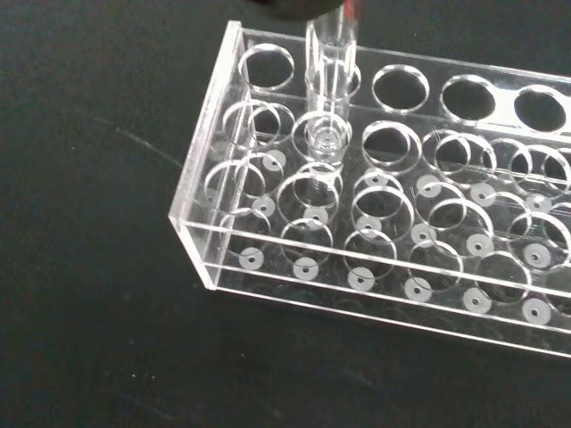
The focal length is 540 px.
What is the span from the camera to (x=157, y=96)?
0.920ft

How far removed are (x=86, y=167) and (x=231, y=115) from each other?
0.103 meters

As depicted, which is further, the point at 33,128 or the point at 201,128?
the point at 33,128

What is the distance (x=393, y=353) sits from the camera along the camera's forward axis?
0.224 meters

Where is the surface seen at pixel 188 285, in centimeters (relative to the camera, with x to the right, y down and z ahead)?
(-4.3, 3.1, 23.8)

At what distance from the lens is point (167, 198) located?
0.256 metres

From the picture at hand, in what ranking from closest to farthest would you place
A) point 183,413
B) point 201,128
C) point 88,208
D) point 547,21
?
point 201,128, point 183,413, point 88,208, point 547,21

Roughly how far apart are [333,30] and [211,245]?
0.297 feet

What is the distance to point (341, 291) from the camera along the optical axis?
0.234m

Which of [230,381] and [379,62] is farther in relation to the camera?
[230,381]

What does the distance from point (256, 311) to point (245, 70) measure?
100mm

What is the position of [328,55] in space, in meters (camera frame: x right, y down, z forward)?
(0.013, -0.051, 0.175)

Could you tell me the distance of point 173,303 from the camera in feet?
0.769

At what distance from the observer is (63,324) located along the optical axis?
0.232m

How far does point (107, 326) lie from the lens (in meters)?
0.231

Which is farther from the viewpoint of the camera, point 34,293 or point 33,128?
point 33,128

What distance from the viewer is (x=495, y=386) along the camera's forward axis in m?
0.218

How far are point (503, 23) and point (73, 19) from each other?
234mm

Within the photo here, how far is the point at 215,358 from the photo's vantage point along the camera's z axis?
225 mm

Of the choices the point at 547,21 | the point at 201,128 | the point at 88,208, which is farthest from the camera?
the point at 547,21

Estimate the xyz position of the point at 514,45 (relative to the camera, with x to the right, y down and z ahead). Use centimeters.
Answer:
(11.9, -8.9, 29.0)

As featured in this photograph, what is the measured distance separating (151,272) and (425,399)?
12.6 centimetres

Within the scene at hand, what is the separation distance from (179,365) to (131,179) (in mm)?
92
